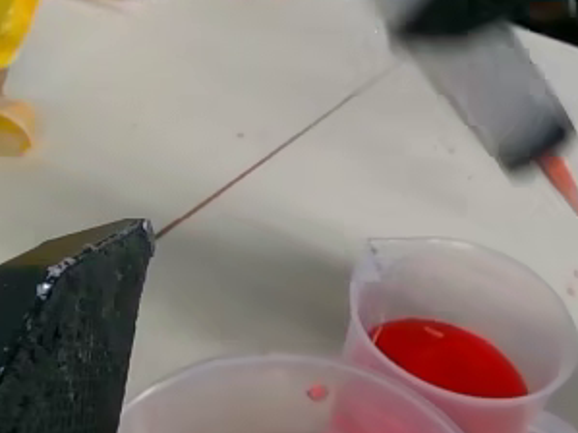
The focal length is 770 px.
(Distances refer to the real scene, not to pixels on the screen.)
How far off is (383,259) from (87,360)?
0.697 ft

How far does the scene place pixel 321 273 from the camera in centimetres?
37.7

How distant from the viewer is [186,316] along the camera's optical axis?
1.119 feet

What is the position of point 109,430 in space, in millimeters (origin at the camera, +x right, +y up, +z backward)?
(-19, -23, -84)

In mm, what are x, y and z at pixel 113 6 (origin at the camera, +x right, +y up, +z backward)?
(-136, 164, -601)

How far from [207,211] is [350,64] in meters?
0.233

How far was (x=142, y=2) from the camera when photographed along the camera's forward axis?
61.7cm

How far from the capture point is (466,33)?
214mm

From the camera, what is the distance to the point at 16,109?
0.417 metres

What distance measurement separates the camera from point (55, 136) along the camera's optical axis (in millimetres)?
439

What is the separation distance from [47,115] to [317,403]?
0.307 meters

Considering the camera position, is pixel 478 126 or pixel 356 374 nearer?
pixel 356 374

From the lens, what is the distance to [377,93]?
1.808ft

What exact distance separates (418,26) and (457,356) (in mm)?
122

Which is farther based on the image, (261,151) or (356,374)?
(261,151)

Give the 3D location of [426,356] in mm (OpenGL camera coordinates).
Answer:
(49, -50, -273)

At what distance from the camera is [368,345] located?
10.05 inches

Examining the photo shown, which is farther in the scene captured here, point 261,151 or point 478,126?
point 261,151

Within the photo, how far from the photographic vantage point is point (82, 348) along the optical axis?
78 millimetres

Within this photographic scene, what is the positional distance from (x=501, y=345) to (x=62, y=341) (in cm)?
23.2

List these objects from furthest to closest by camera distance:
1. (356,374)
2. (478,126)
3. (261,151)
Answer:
(261,151) → (478,126) → (356,374)

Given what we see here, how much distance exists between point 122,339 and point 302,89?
46.1 centimetres

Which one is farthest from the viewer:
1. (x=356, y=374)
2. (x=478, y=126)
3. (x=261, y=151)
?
(x=261, y=151)
